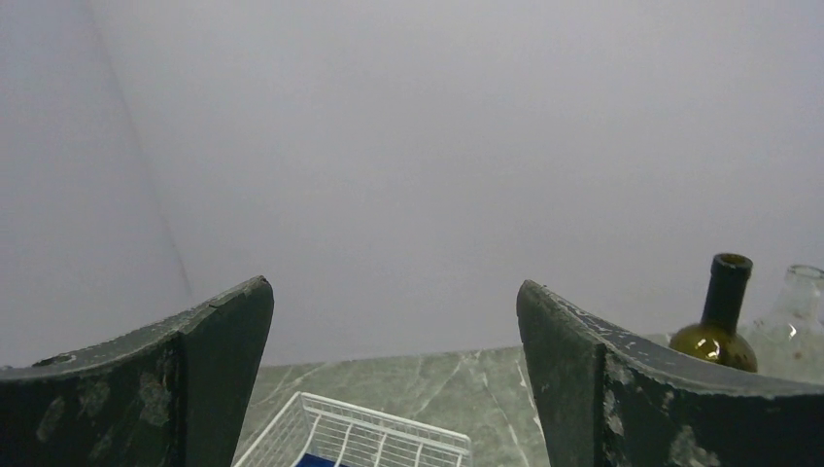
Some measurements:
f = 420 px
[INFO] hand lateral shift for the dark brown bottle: Right: 290 millimeters.
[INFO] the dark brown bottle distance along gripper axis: 94 millimeters.
